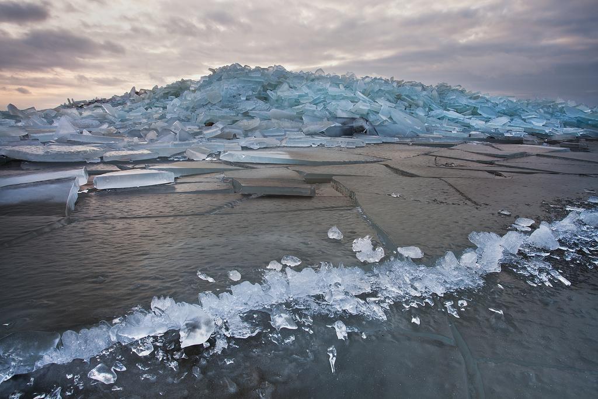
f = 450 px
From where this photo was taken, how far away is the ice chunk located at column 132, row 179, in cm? I'd say 372.7 cm.
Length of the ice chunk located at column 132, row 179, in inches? About 26.5 in.
